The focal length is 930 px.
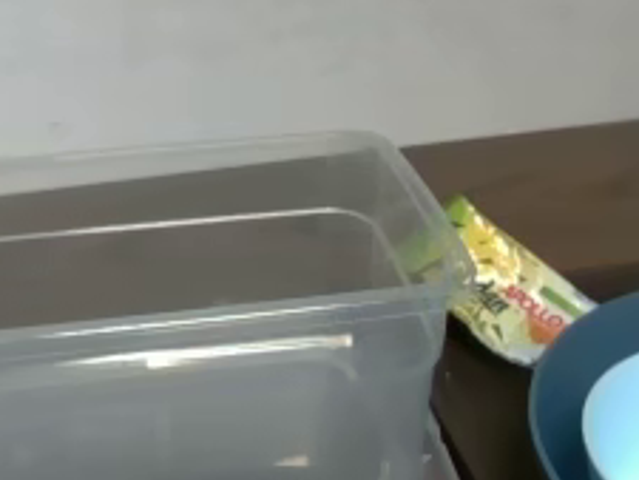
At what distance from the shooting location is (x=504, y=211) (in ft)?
1.87

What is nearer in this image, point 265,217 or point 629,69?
point 265,217

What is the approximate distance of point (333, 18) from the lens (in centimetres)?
60.9

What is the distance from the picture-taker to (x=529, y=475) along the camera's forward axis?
353mm

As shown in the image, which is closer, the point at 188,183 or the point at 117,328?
the point at 117,328

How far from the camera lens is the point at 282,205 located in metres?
0.40

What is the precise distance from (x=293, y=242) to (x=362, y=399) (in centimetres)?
12.2

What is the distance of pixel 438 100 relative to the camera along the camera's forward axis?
25.83 inches

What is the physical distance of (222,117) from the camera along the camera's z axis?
2.028 ft

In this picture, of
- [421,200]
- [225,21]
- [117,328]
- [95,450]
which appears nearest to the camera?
[117,328]

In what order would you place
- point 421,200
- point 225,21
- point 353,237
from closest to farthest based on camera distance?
point 421,200
point 353,237
point 225,21

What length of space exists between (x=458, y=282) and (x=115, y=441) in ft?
0.39

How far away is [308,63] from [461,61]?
10.7 centimetres

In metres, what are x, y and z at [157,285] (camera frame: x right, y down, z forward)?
(-0.073, 0.020, 0.406)

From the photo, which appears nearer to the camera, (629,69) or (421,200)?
(421,200)

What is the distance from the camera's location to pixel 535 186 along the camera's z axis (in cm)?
59.9

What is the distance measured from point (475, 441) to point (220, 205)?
144 mm

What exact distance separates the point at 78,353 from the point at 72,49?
1.154 feet

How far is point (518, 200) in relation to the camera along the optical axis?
22.91 inches

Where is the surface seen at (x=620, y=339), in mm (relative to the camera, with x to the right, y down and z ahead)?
(117, 40, 370)

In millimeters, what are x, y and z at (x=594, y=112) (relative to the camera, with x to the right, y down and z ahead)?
(197, -91, 694)

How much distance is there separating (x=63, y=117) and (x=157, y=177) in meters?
0.23

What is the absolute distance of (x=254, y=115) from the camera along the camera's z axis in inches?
24.54
